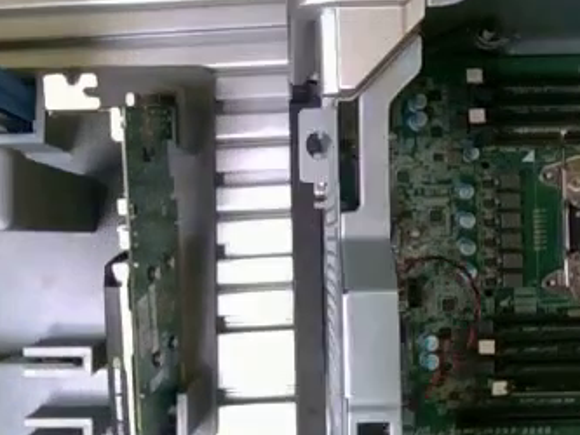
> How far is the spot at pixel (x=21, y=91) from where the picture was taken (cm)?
32.6 cm
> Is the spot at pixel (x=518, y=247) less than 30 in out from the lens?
yes
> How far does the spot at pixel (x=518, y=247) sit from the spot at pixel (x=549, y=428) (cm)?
9.5 cm
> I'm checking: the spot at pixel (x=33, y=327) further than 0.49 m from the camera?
no
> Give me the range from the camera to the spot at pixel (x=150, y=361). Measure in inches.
12.1 in
